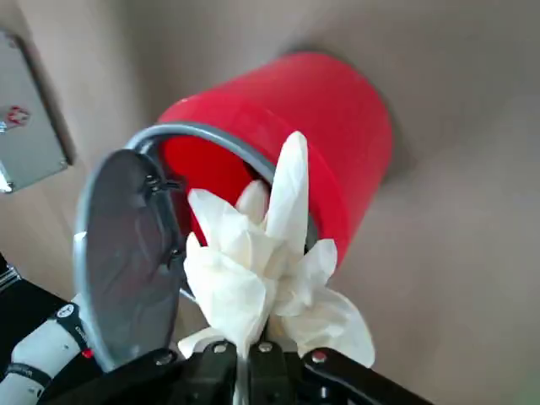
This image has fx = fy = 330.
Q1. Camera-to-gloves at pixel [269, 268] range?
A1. 146 millimetres

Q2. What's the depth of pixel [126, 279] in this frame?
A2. 203 millimetres

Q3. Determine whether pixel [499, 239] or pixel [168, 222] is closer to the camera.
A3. pixel [168, 222]

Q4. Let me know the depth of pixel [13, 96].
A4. 556 millimetres

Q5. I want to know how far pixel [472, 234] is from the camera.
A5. 356 millimetres

